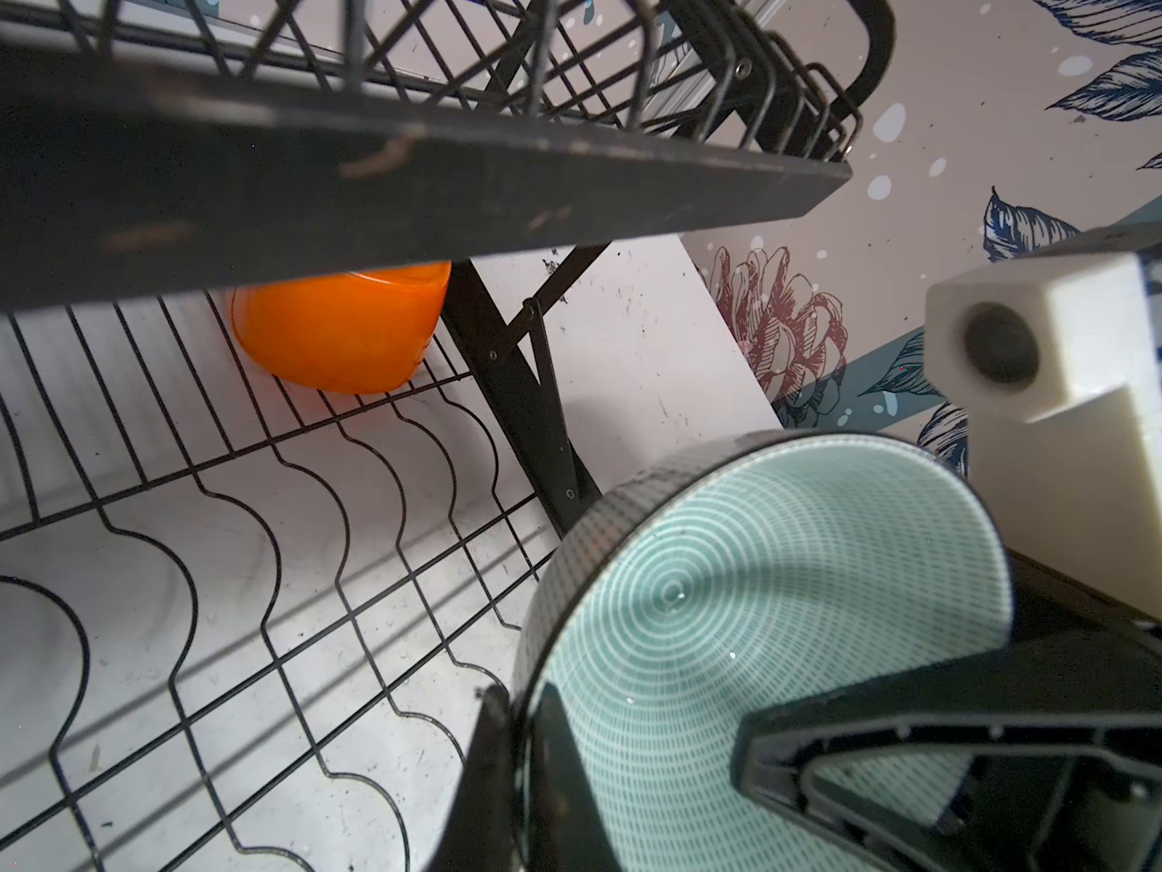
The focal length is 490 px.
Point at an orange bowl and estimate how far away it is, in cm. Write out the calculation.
Location: (338, 334)
Opposite edges: (241, 346), (435, 325)
Size in the image = √((435 − 241)² + (346 − 325)²) = 195 px
Actual size ≈ 9.9 cm
Depth = focal length × actual size / size in the image = 490 × 9.9 / 195 = 24.9 cm
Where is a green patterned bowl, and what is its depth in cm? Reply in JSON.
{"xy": [783, 567], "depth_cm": 13.5}
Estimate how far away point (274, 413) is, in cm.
25.0
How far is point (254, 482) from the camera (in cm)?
22.9
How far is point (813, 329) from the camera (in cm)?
64.5
